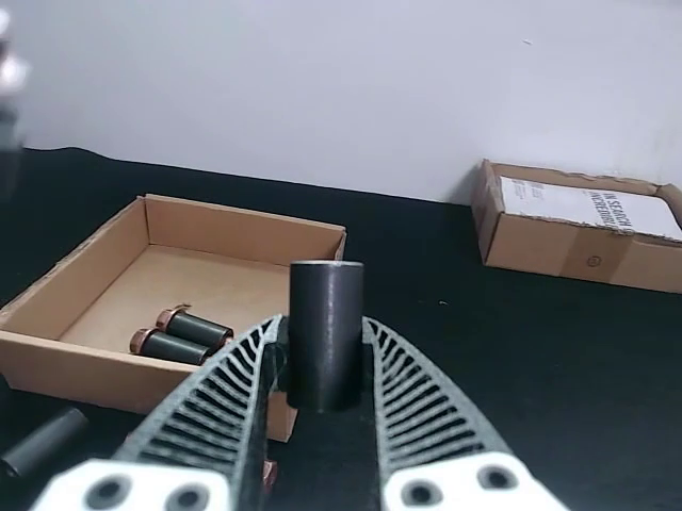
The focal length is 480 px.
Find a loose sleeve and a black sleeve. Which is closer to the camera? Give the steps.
Loose sleeve: at (43, 442), depth ≈ 23.1 cm
Black sleeve: at (325, 299), depth ≈ 12.0 cm
Comparison: 12.0 < 23.1
Closer: black sleeve
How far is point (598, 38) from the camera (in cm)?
41.7
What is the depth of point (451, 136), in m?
0.471
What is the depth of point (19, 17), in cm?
44.2
